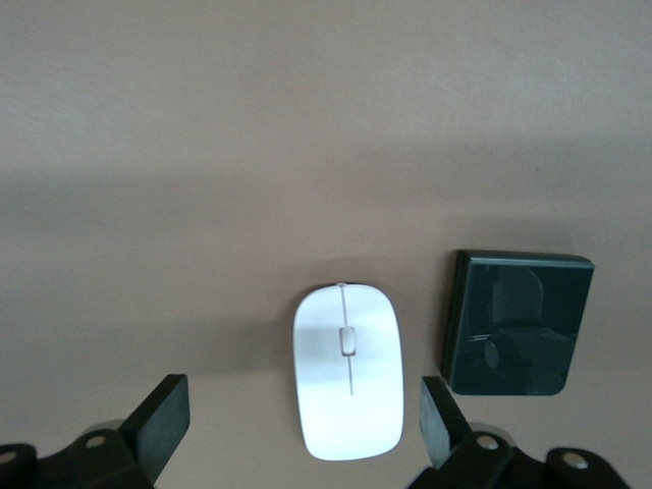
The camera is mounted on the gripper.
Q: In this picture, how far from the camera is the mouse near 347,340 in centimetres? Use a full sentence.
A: From where the picture was taken, the mouse near 347,340 is about 20.4 centimetres away.
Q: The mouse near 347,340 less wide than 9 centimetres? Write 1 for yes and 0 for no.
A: 1
